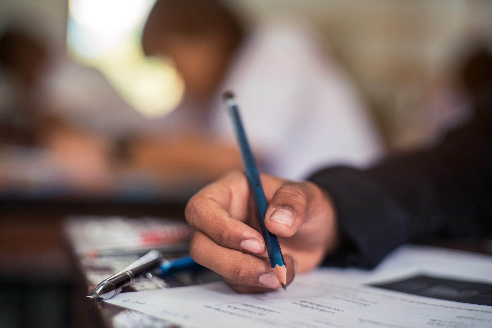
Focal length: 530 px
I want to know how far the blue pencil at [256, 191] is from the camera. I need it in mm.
I'd say 403mm.
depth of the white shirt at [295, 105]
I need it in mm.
Its depth is about 1366mm.
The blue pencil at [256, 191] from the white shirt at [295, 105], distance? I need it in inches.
Roughly 38.8in in a straight line.
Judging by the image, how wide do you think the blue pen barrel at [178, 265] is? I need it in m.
Approximately 0.011m.
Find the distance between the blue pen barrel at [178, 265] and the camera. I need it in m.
It's 0.436m away.
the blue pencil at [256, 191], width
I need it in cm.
I'd put it at 0.8cm.
